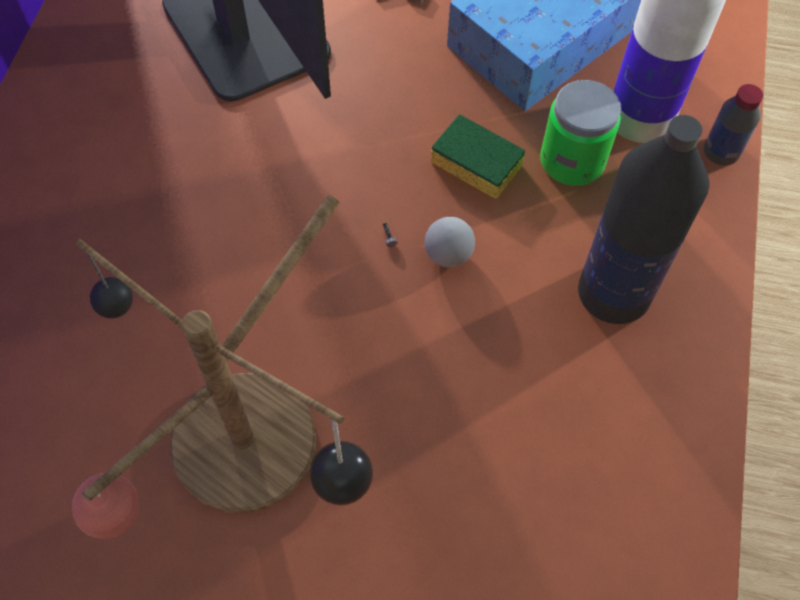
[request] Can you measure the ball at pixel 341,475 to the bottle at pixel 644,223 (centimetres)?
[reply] about 38.2 cm
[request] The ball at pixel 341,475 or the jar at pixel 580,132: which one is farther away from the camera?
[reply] the jar
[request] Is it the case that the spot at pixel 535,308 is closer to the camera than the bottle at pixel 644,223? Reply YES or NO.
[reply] NO
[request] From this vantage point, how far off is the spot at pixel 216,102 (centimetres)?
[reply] about 127.4 cm
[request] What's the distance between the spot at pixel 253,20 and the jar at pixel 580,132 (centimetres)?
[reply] about 49.7 cm
